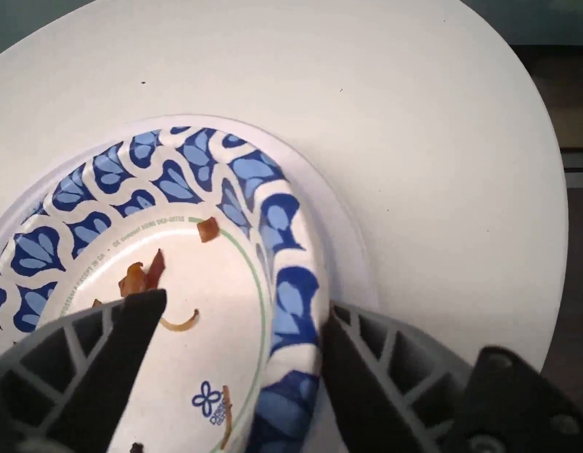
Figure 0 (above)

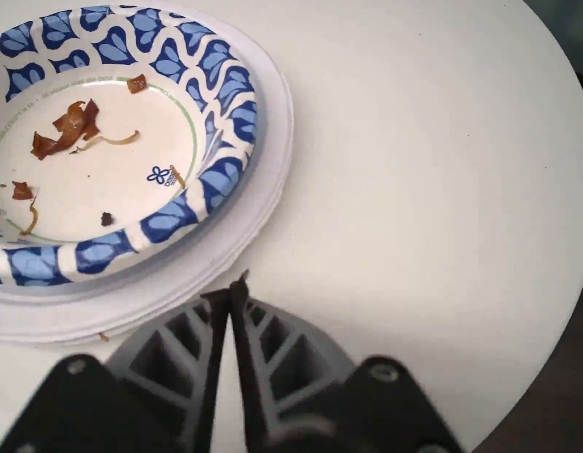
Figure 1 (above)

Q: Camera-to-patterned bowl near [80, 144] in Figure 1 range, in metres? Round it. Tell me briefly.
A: Around 0.19 m.
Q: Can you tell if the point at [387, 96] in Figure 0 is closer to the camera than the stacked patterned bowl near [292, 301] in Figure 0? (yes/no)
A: no
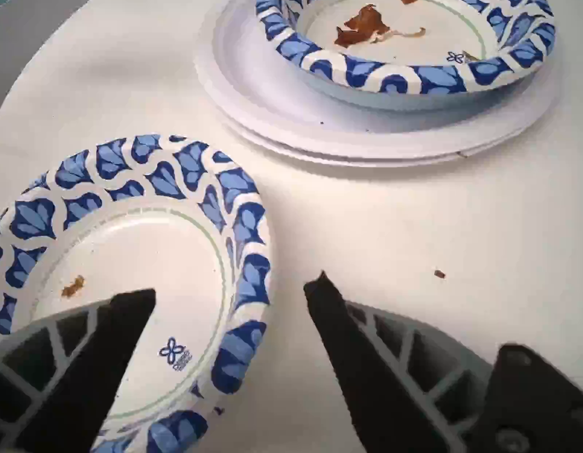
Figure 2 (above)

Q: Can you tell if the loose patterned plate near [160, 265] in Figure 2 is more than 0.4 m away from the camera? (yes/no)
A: no
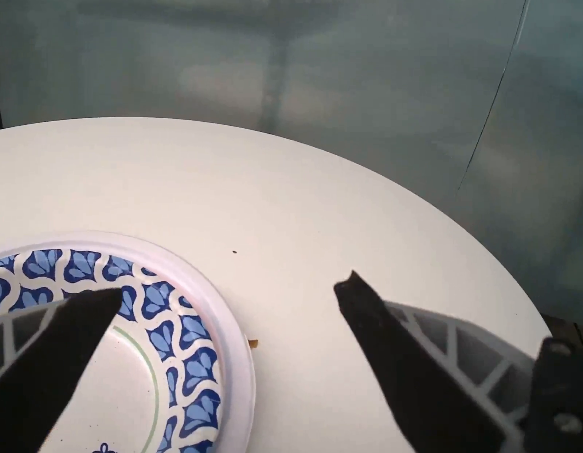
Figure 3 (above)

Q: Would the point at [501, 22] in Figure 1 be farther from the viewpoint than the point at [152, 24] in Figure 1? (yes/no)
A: yes
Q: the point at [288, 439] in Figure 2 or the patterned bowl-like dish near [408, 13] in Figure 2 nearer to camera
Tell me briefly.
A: That would be the point at [288, 439] in Figure 2.
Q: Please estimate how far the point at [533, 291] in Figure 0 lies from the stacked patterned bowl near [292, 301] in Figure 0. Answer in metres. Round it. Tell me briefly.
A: 0.14 m or so.
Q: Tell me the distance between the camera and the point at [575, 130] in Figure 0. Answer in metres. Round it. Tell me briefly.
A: It's roughly 1.09 m from the lens.
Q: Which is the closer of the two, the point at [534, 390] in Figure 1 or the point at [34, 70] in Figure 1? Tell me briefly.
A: Should be the point at [34, 70] in Figure 1.
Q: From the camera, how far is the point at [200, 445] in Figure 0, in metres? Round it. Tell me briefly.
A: 0.15 m.
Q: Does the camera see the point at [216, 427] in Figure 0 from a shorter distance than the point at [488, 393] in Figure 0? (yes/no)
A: no
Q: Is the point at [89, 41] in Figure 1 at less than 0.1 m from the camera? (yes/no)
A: no
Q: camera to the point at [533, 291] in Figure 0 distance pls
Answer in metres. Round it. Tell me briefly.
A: That's 0.18 m.
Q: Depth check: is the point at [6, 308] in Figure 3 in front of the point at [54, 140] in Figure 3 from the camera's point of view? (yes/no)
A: yes
